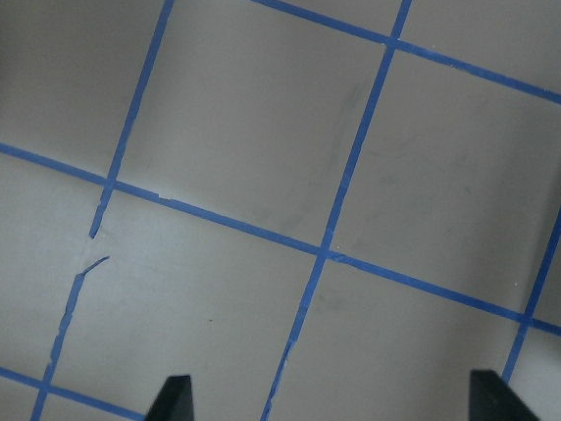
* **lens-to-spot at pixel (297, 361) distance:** 0.502 meters
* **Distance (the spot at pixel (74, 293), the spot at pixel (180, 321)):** 0.122 meters
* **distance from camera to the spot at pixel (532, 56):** 0.479 meters
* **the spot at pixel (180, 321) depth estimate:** 0.506 meters
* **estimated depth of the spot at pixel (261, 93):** 0.493 meters
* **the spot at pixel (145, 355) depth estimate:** 0.509 meters
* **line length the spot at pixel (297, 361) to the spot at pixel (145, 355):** 0.169 meters
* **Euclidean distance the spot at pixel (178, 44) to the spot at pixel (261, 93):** 0.104 meters
